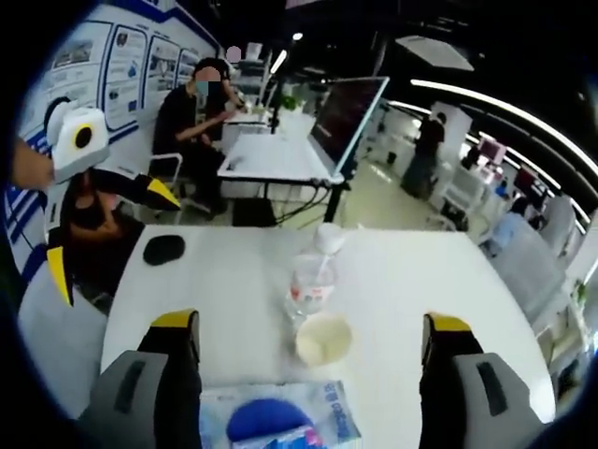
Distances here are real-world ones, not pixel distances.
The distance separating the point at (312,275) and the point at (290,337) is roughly 13 centimetres.
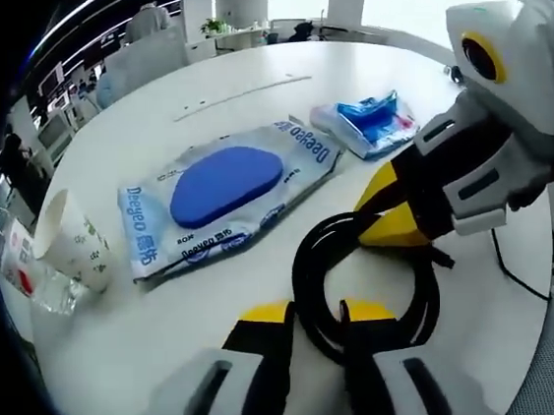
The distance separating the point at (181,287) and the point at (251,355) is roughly 10 centimetres.
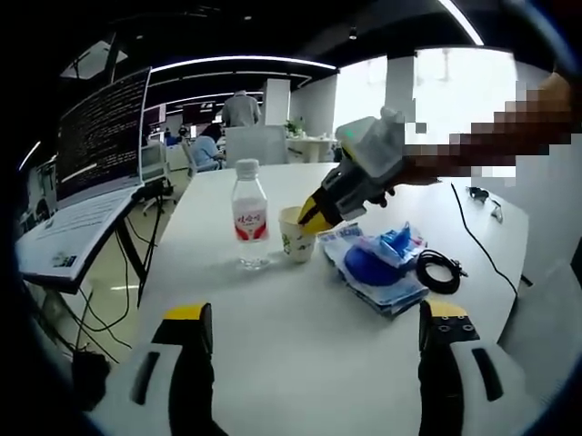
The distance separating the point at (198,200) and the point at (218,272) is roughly 38 centimetres.
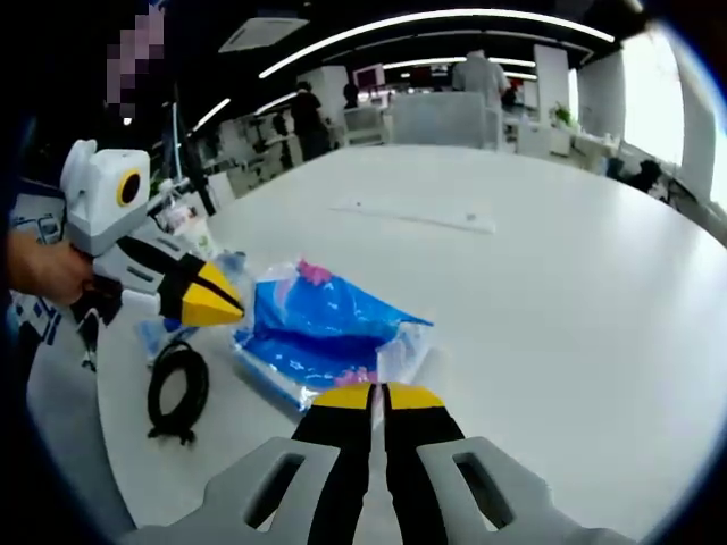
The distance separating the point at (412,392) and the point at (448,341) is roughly 11 centimetres.
